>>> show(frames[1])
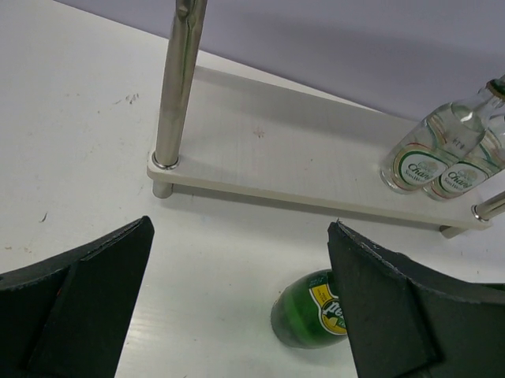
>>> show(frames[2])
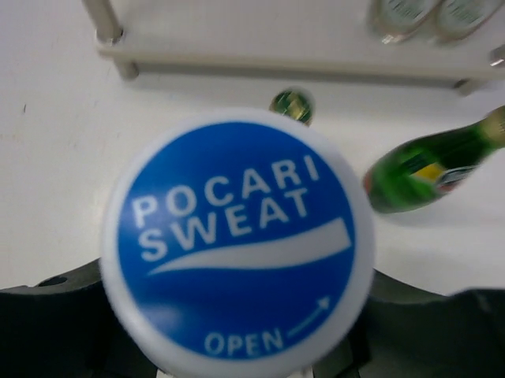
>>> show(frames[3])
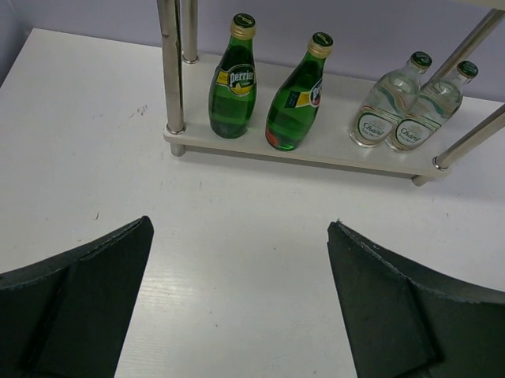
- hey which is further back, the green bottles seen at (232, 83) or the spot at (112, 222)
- the spot at (112, 222)
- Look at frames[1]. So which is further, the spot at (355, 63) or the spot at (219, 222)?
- the spot at (355, 63)
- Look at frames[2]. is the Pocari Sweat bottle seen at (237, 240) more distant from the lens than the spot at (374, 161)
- no
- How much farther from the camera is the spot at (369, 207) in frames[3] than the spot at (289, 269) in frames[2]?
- 49.1cm
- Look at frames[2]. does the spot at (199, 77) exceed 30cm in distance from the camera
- yes
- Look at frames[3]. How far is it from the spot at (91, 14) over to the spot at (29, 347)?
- 69.3cm
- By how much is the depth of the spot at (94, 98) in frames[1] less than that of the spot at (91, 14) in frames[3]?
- 15.1cm
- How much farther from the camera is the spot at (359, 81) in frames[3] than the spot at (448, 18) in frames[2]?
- 27.7cm
